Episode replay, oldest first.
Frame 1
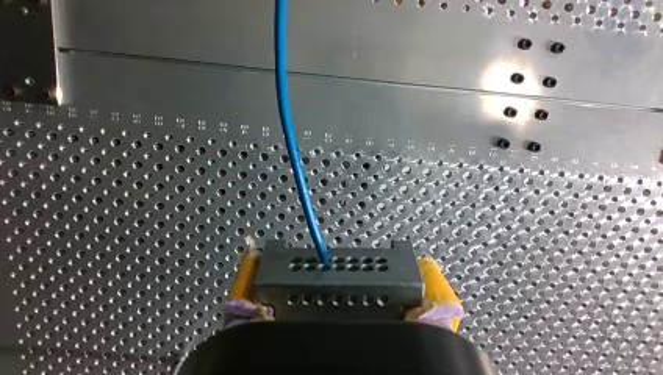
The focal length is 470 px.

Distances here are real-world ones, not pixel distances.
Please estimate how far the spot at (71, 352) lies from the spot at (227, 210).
Approximately 0.247 m
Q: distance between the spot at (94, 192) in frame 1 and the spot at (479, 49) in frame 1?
Approximately 0.388 m
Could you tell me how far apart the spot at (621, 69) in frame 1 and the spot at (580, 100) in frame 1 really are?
Approximately 0.043 m
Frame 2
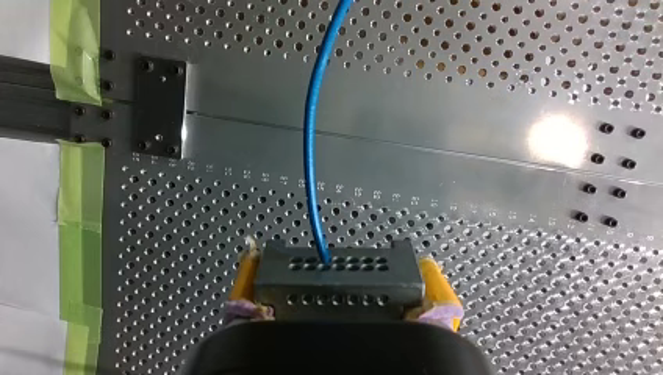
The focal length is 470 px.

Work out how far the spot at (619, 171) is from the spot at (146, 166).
Approximately 0.483 m
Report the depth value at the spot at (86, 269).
Approximately 0.538 m
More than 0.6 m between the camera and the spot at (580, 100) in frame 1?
No
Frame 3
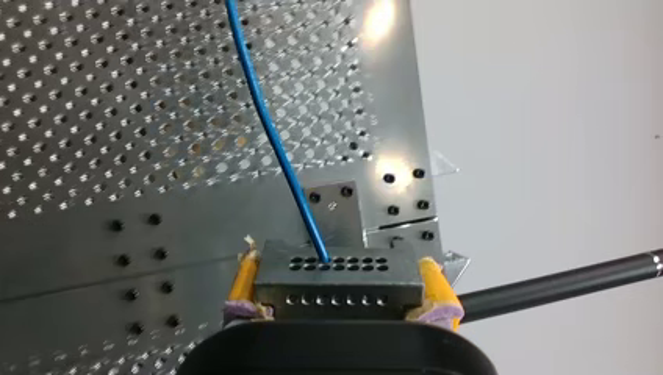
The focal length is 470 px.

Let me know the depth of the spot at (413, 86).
Approximately 0.438 m
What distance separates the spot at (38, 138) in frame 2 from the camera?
Approximately 0.507 m
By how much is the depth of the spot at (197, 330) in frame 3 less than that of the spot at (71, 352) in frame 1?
0.102 m
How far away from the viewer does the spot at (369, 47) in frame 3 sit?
Approximately 0.428 m
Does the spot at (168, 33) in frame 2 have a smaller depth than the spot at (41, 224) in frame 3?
No
